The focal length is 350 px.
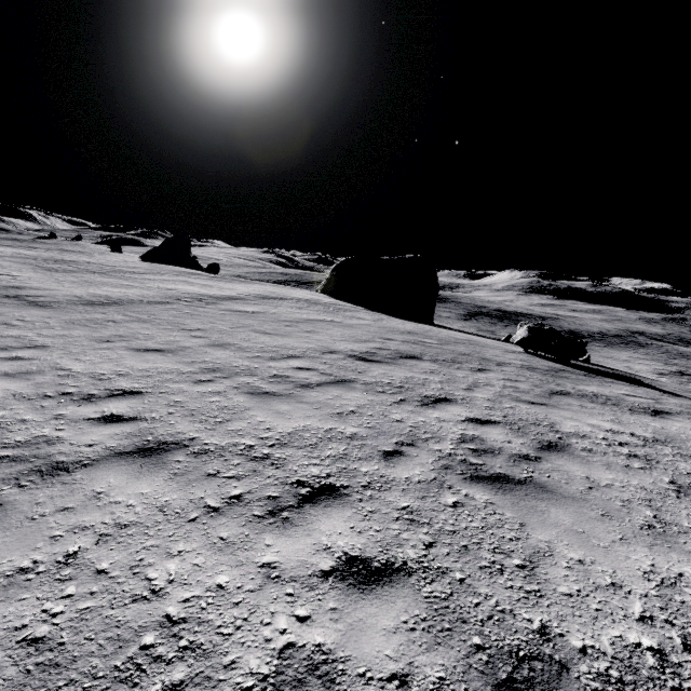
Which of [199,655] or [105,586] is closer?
[199,655]

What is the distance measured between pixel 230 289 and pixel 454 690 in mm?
25332

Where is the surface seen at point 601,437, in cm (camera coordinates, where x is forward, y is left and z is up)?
(612, -454, -163)

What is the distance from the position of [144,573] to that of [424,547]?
7.46 ft

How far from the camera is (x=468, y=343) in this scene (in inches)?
610

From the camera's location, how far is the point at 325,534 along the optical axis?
3125 millimetres

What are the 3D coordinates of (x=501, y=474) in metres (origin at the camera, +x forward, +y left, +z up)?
(4.48, -2.02, -1.67)

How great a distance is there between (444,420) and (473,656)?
400cm

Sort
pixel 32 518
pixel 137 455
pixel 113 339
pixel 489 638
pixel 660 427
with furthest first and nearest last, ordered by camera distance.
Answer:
pixel 113 339
pixel 660 427
pixel 137 455
pixel 32 518
pixel 489 638

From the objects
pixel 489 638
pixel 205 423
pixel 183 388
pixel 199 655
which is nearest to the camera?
pixel 199 655

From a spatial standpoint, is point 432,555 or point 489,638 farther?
point 432,555

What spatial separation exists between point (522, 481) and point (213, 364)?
6525mm

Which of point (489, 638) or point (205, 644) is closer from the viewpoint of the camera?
point (205, 644)

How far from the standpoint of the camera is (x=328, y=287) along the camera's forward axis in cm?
3494

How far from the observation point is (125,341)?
9.20 metres

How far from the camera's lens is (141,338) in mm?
9672

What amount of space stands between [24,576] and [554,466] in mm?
5750

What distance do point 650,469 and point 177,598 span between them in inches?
249

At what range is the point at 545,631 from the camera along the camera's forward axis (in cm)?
246

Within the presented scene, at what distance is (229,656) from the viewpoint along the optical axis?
2078mm

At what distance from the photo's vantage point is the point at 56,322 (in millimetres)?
10594

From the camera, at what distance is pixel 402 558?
9.67 ft

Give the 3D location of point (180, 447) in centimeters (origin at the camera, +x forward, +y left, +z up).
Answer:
(435, 207, -128)
